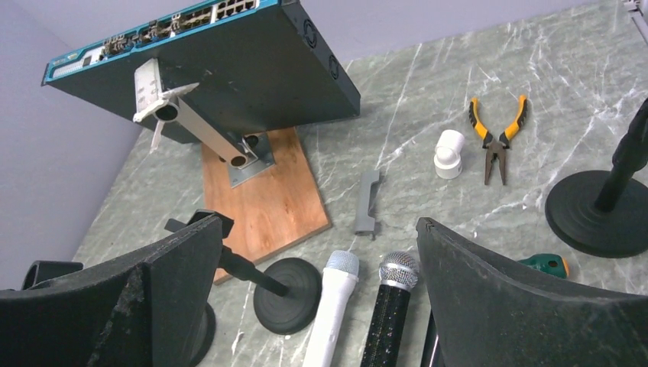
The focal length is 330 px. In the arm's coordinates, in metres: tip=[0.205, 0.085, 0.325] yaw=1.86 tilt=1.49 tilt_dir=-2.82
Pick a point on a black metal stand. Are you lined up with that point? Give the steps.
Black metal stand: pixel (597, 202)
Going straight down, the gripper lands at: (430, 340)
Error right in the picture ≈ 0.214 m
Error up in the picture ≈ 0.128 m
Picture right, in the arm's axes = (cos(yaw), sin(yaw)) = (cos(1.86), sin(1.86)) = (-0.285, 0.958)
Picture up, in the arm's axes = (-sin(yaw), cos(yaw)) = (-0.958, -0.285)
Move = error right * picture right + error up * picture up = 0.214 * (-0.285, 0.958) + 0.128 * (-0.958, -0.285) = (-0.184, 0.169) m
Target = tip + move = (0.205, 0.085) + (-0.184, 0.169) = (0.021, 0.254) m
Distance to move = sqrt((-0.184)^2 + 0.169^2) = 0.250 m
Lined up (within 0.02 m)? 0.250 >= 0.02, so no
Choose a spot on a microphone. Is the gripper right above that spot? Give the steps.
Microphone: pixel (399, 267)
Going straight down, the gripper lands at: (430, 340)
Error right in the picture ≈ -0.017 m
Error up in the picture ≈ 0.076 m
Picture right, in the arm's axes = (cos(yaw), sin(yaw)) = (cos(1.86), sin(1.86)) = (-0.285, 0.958)
Picture up, in the arm's axes = (-sin(yaw), cos(yaw)) = (-0.958, -0.285)
Move = error right * picture right + error up * picture up = -0.017 * (-0.285, 0.958) + 0.076 * (-0.958, -0.285) = (-0.068, -0.038) m
Target = tip + move = (0.205, 0.085) + (-0.068, -0.038) = (0.137, 0.047) m
Distance to move = sqrt((-0.068)^2 + (-0.038)^2) = 0.078 m
Lined up (within 0.02 m)? 0.078 >= 0.02, so no
